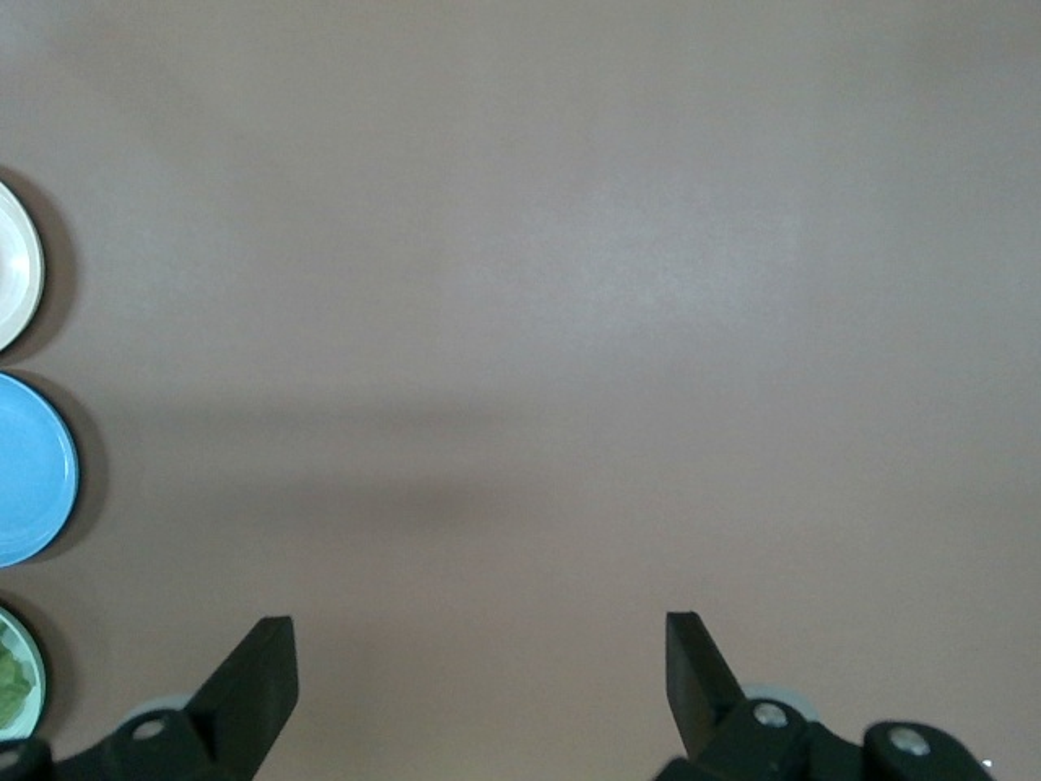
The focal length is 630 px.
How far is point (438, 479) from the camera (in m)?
0.618
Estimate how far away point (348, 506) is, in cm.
62.3
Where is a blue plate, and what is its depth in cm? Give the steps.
Pixel: (38, 451)
Endpoints: (39, 396), (39, 550)
Span in the image = 550 − 396 = 154 px
Actual span ≈ 15.2 cm
Distance = focal length × actual span / span in the image = 630 × 15.2 / 154 = 62.2 cm
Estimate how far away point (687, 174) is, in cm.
58.1
